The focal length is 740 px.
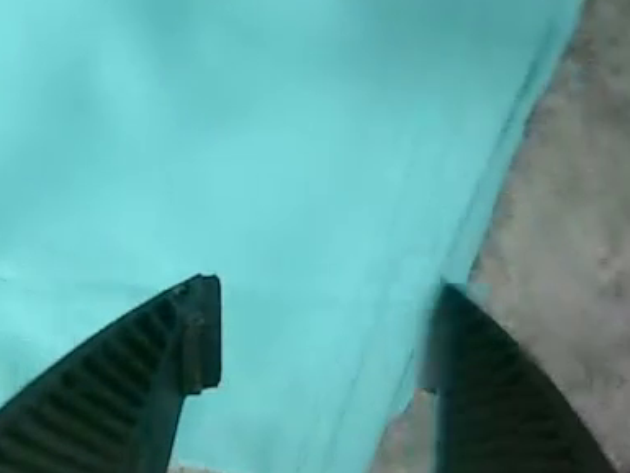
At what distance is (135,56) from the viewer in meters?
0.164

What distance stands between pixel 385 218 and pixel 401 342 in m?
0.040

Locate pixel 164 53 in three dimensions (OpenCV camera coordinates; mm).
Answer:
(-34, -42, 164)

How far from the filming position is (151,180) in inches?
7.11

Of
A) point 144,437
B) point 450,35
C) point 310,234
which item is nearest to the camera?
point 144,437

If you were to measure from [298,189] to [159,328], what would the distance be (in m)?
0.075

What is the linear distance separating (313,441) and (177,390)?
0.386 ft

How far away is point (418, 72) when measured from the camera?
16.8cm

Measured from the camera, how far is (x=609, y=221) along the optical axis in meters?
0.189

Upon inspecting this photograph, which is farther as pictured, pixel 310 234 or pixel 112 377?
pixel 310 234

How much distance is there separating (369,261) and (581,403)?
7.8cm

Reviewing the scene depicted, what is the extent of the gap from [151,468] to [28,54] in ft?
0.344

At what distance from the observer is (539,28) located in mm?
164

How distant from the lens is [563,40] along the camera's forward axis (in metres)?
0.166

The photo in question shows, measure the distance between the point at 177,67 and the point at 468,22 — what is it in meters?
0.066

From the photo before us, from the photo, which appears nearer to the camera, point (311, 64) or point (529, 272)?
point (311, 64)

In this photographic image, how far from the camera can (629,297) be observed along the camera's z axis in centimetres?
20.1

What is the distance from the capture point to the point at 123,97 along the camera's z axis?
0.555ft

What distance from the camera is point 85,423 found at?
94mm

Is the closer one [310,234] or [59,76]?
[59,76]

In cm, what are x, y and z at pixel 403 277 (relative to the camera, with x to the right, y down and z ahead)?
(2.3, 1.1, 19.7)

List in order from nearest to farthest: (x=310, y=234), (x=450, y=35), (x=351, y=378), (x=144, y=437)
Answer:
(x=144, y=437) → (x=450, y=35) → (x=310, y=234) → (x=351, y=378)

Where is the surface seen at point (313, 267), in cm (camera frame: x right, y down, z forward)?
(0.0, 0.8, 19.4)
